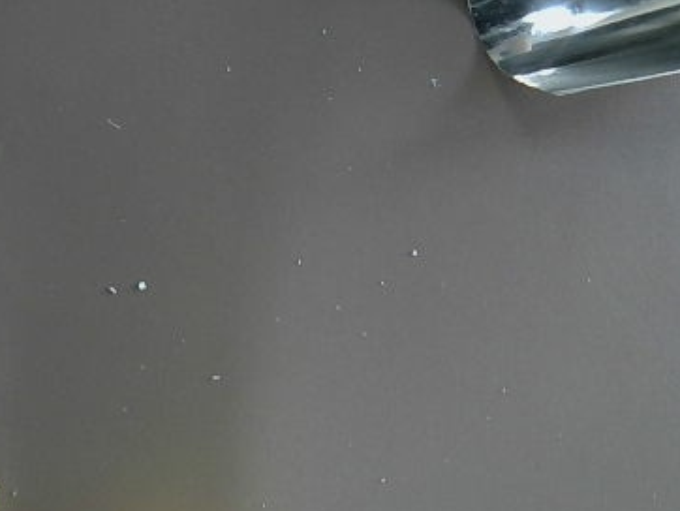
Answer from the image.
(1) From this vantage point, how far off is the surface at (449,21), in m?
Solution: 0.321 m
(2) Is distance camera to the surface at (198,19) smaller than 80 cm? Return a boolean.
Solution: true
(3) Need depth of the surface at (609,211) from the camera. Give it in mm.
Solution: 325 mm
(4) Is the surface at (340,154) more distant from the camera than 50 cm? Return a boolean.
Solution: false
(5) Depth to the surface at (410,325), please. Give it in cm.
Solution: 33.0 cm
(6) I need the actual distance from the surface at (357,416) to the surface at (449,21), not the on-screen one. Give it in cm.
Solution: 15.2 cm
